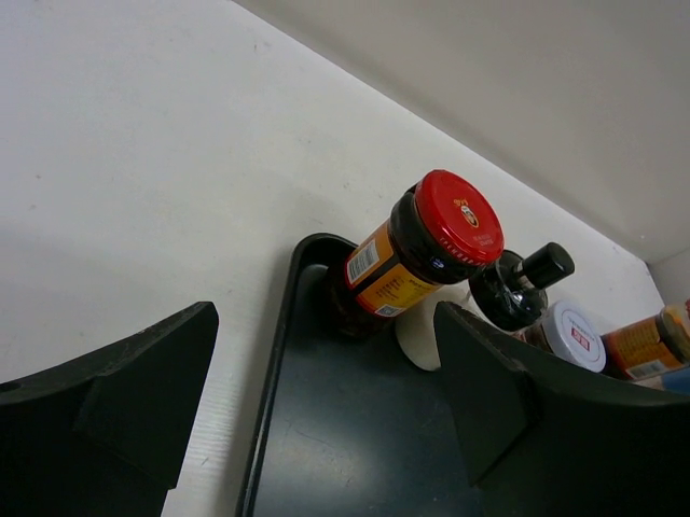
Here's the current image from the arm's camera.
so is the black tray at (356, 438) left of the tool tip or what
Answer:
Nope.
Are the gripper fingertips closer than 20 cm to the red-capped jar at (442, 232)?
Answer:
Yep.
How far is the black tray in front of your fingers, counting only the direction they point in cm? No need to be exact. Tell me briefly.
Answer:
1 cm more.
